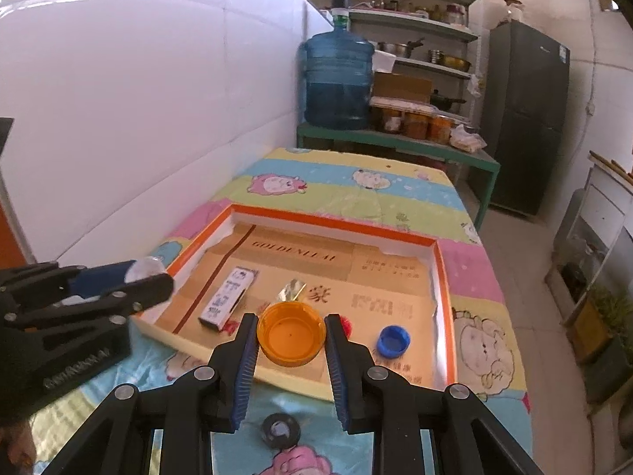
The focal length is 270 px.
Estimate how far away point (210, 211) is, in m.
0.44
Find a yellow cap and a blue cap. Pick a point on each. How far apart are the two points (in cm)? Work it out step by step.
Yellow cap: pixel (289, 330), depth ≈ 12.0 cm
Blue cap: pixel (394, 339), depth ≈ 23.5 cm
Offset in the image plane ≈ 10.9 cm
Depth offset = 23.5 - 12.0 = 11.5 cm
Distance = sqrt(offset in the image plane^2 + depth offset^2) = sqrt(10.9^2 + 11.5^2) = 15.8 cm
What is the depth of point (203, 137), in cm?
44.3
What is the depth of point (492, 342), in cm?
22.8
